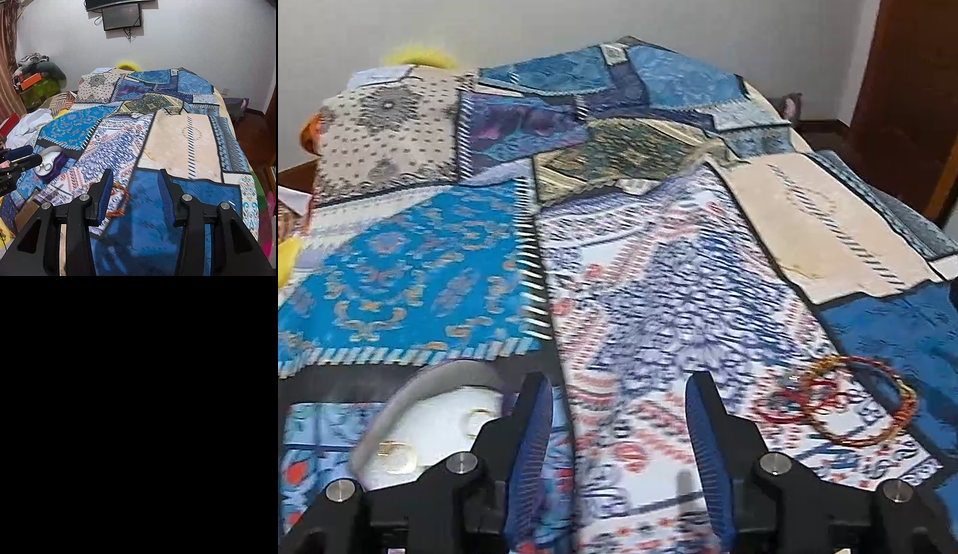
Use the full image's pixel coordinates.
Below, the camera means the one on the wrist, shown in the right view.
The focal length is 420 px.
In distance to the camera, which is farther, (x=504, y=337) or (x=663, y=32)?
(x=663, y=32)

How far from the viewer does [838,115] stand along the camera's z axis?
2.05 m

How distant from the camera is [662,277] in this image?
27.1 cm

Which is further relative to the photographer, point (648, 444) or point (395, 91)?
point (395, 91)

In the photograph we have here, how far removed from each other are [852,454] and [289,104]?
169.9 cm

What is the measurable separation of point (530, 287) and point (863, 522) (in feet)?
0.87

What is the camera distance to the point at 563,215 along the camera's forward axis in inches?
13.94

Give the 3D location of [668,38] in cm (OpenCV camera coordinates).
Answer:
(20.1, -94.2, 145.9)

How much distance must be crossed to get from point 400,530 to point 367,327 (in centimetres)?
23.6

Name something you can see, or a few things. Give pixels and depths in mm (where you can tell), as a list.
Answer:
- wooden door [953,10]
- open jewelry box [428,427]: 201 mm

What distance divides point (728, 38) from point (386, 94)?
1.49 m

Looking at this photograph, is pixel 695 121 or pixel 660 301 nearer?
pixel 660 301

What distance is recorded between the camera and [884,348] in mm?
211

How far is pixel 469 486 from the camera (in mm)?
71

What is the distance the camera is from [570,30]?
4.318ft

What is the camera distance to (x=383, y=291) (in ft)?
0.93

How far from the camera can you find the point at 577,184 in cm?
44.4

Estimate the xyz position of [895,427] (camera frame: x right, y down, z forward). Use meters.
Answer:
(0.139, 0.075, 0.166)
